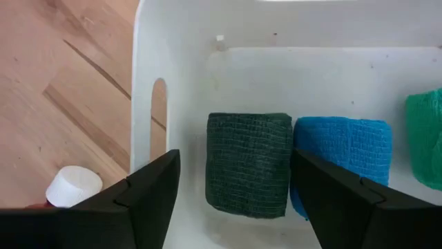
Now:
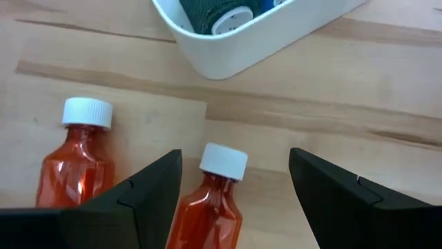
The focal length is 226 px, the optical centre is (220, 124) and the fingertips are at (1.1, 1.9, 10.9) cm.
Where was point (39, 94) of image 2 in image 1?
[51, 126]
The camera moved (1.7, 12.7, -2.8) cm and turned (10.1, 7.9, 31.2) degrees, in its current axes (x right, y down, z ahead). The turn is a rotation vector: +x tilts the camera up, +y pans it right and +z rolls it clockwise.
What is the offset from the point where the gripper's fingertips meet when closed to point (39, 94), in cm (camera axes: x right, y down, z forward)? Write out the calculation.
Match in image 1: (51, 126)
Lens distortion: small
Corrected for the turn = (51, 126) rotated by (-10.1, -7.9, -31.2) degrees = (29, 281)
Shift in y = 281 - 94 = 187 px
Pixels from centre = 281 - 124 = 157 px
Depth = (focal length * move down - pixels from centre * move ahead) / shift = (226 * 12.7 - 157 * (-2.8)) / 187 = (2870.2 - (-439.6)) / 187 = 3309.8 / 187 = 17.7 cm
Right of the camera: about -14.4 cm
Down from the camera: about -2.4 cm
From the fingertips = (right, down, depth) - fingertips = (-14.4, -2.4, 17.7) - (1.1, 1.9, 10.9) = (-15.5, -4.3, 6.8) cm
Between the fingers? no
